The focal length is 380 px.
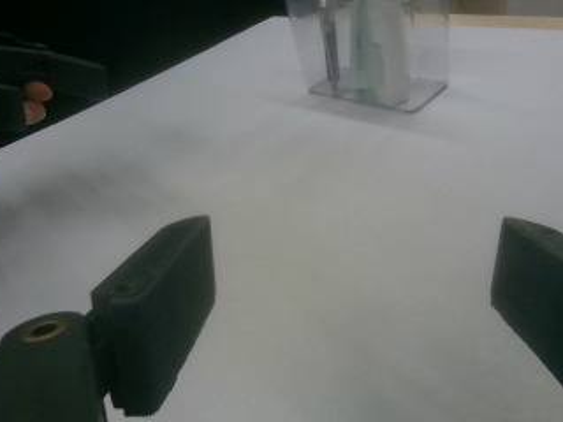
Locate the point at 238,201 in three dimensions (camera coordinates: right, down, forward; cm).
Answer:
(-3.0, -0.7, 28.0)

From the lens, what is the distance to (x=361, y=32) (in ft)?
0.952

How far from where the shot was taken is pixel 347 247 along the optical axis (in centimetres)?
21.8

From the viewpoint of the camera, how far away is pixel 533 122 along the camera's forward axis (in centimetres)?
25.6

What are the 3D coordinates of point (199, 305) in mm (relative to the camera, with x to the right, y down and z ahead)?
(-17, 20, 85)

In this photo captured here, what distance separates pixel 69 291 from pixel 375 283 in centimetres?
19.3

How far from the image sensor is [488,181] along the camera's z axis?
0.738 feet

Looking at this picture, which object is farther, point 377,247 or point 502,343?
point 377,247

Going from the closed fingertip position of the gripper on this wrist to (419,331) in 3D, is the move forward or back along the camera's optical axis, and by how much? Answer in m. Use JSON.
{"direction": "forward", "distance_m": 0.057}

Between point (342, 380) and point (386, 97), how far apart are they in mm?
235

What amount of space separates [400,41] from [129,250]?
0.241m

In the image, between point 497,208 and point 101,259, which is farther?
point 101,259

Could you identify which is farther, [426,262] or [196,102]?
[196,102]

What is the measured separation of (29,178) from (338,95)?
314 millimetres

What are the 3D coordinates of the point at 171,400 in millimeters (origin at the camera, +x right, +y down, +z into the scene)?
(-49, 86, 179)

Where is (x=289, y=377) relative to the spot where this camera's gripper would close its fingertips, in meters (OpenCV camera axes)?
(-0.016, 0.067, 0.059)

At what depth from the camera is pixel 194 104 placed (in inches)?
17.22

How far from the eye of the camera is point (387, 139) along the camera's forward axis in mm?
288

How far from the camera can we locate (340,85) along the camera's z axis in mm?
347

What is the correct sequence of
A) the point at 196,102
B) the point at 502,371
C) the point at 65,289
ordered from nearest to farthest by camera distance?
the point at 502,371 → the point at 65,289 → the point at 196,102

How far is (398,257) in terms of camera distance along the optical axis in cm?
20.2

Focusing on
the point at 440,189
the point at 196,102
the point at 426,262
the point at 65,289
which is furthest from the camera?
the point at 196,102

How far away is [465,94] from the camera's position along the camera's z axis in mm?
307

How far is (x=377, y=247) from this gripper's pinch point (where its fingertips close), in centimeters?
10.8

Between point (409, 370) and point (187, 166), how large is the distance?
9.78 inches

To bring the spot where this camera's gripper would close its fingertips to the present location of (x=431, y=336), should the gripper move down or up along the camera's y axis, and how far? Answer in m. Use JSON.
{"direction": "down", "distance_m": 0.049}

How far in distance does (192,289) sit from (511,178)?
215mm
